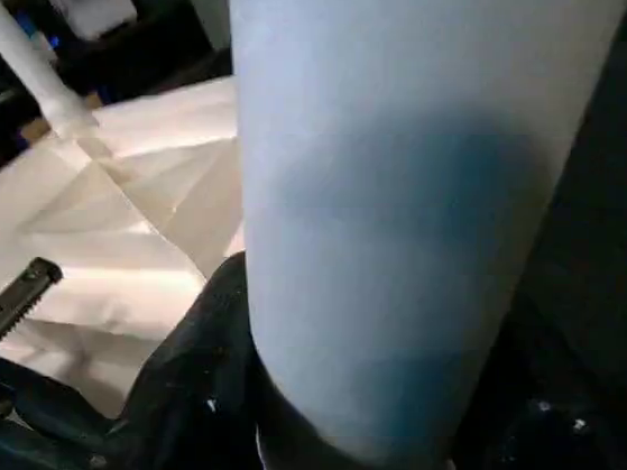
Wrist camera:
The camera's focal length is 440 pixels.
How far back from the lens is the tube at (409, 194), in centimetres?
4.7 cm
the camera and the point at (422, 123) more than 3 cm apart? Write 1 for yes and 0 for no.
1
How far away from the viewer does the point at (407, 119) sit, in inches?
1.7 in
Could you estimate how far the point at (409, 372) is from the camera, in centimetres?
6.0 cm
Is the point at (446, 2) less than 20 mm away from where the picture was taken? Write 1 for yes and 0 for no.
0
